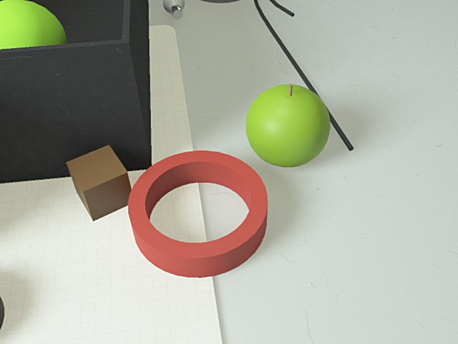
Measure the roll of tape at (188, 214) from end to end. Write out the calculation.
True size ≈ 9.7 cm
Opposite edges: (128, 214), (267, 214)
Size in pixels = 267 - 128 = 139 px
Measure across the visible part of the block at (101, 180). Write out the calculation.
True size ≈ 4.7 cm
Opposite edges: (88, 153), (115, 210)
Size in pixels = √((115 - 88)² + (210 - 153)²) = 63 px
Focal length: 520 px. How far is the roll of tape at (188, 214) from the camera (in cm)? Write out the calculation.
Depth = focal length · true size / size in pixels = 520 · 9.7 / 139 = 36.3 cm
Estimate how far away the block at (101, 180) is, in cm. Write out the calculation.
Depth = focal length · true size / size in pixels = 520 · 4.7 / 63 = 38.8 cm
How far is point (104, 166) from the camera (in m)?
0.382
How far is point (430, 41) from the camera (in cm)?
55.1
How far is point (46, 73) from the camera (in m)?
0.349
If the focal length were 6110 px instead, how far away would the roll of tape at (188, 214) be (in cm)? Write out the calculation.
Depth = focal length · true size / size in pixels = 6110 · 9.7 / 139 = 426.4 cm
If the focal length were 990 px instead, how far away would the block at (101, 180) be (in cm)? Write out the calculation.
Depth = focal length · true size / size in pixels = 990 · 4.7 / 63 = 73.9 cm
